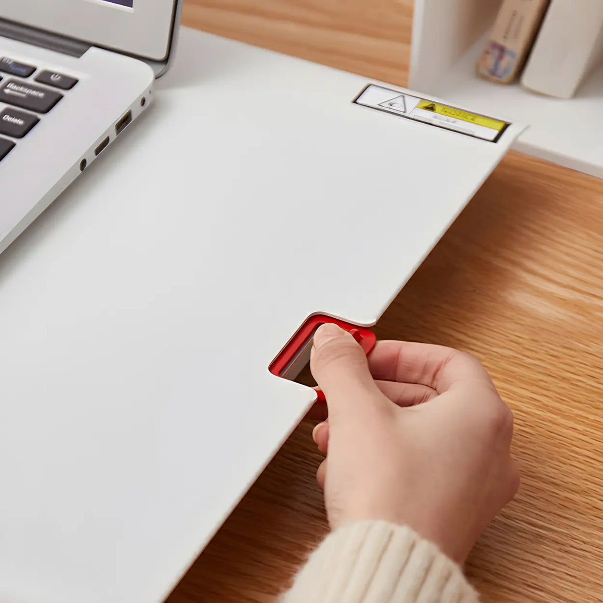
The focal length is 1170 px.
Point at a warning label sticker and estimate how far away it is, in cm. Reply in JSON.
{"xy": [432, 113], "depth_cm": 47.7}
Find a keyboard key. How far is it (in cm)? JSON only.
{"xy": [56, 80], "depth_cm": 45.1}
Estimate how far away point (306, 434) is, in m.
0.40
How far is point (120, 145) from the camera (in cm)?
45.6
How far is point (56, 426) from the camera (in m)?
0.36
